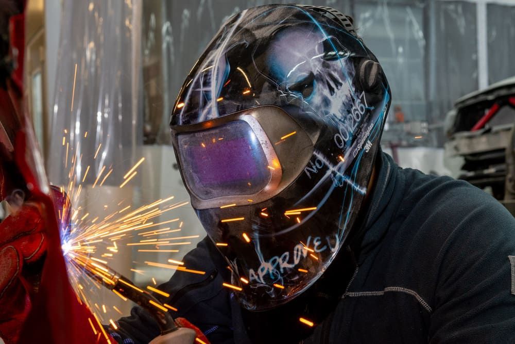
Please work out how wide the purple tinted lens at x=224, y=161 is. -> Approx. 93 mm.
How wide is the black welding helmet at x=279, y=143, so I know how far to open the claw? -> Approx. 218 mm.
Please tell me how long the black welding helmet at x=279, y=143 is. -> Approx. 325 mm.
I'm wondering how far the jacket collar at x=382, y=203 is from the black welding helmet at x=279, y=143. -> Approx. 155 mm.
